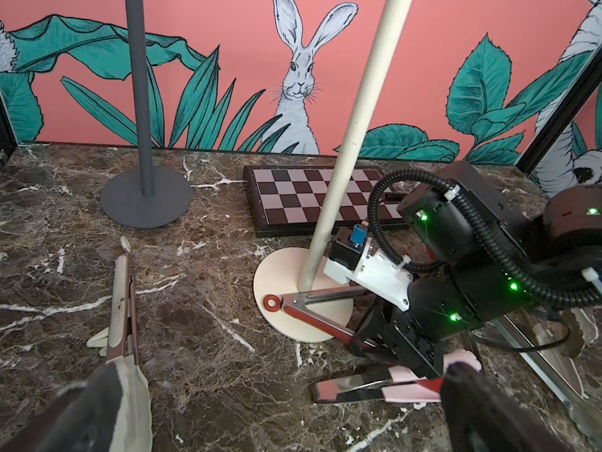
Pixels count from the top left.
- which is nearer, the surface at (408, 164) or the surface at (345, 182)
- the surface at (345, 182)
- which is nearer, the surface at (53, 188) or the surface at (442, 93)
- the surface at (53, 188)
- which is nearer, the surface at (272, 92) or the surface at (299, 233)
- the surface at (299, 233)
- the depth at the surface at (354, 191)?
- approximately 0.607 m
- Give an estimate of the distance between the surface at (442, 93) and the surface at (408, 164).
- approximately 0.162 m
